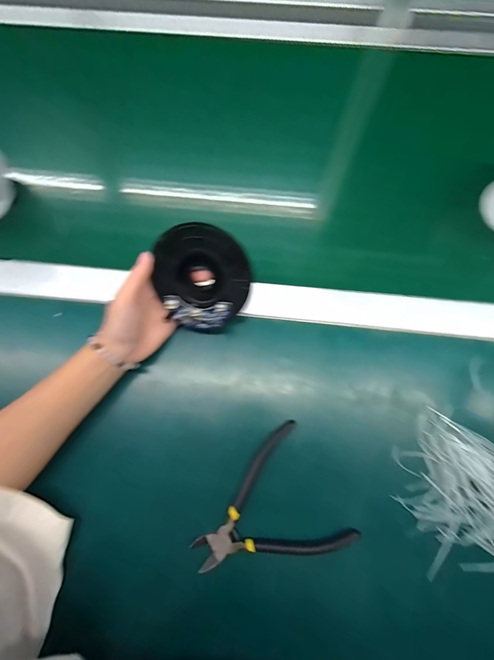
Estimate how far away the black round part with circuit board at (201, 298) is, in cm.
28.8
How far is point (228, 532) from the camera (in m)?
0.266
